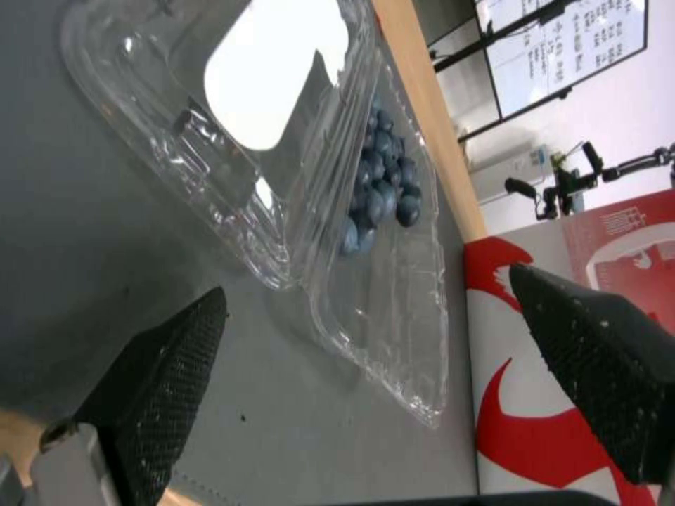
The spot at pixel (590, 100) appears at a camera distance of 2.471 meters.
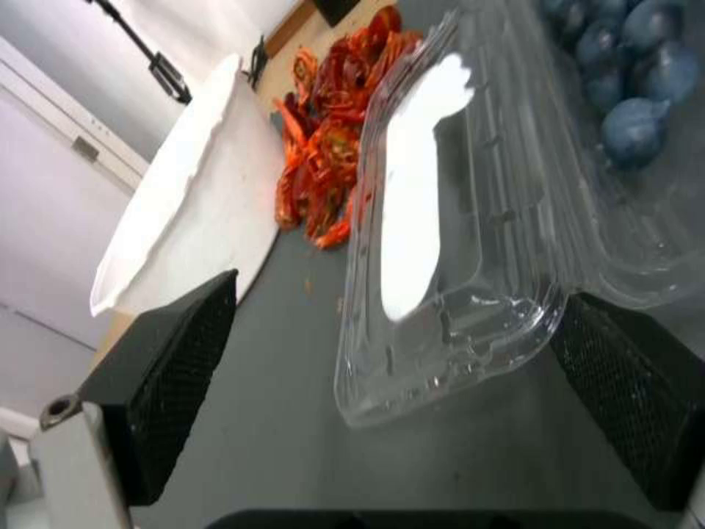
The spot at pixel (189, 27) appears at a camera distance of 0.743 meters.
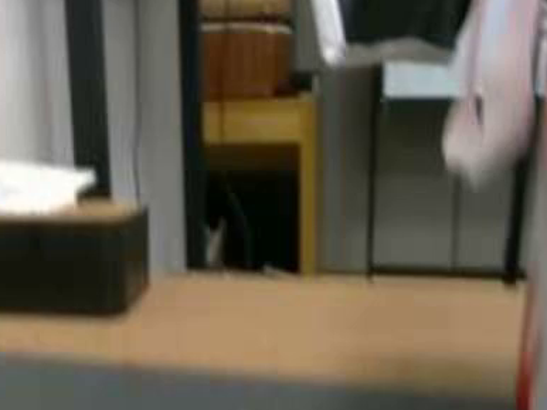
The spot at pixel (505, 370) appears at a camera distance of 0.553 meters.
